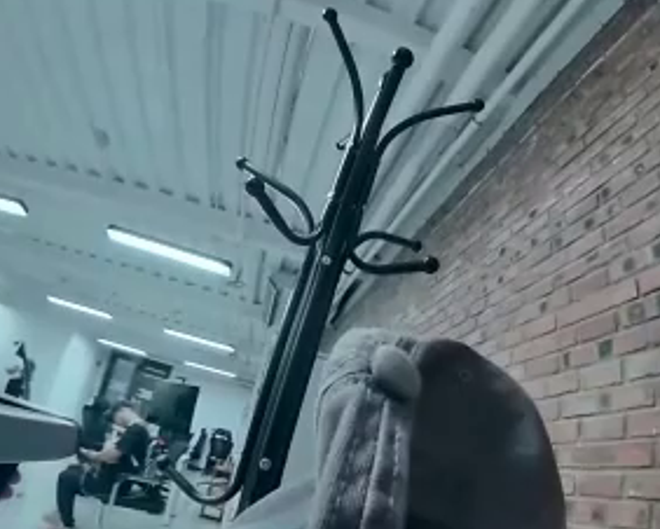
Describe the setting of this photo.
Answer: It is an indoor room, like an office or workshop, with a brick wall and a white ceiling with strip lights.
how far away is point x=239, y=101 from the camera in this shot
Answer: Roughly 2.17 m
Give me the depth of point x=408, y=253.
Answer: Roughly 2.27 m
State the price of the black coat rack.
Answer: Can't tell from the photo.
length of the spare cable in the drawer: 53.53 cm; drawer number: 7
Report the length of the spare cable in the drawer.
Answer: The spare cable in the drawer is 53.53 cm long.
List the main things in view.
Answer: A black coat rack, grey fabric hanging on it, a dark rounded item, a brick wall, ceiling lights, a seated person and a dark screen are in view.
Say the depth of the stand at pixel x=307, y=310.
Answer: Roughly 0.42 m
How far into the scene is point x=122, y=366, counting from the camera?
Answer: Roughly 3.82 m
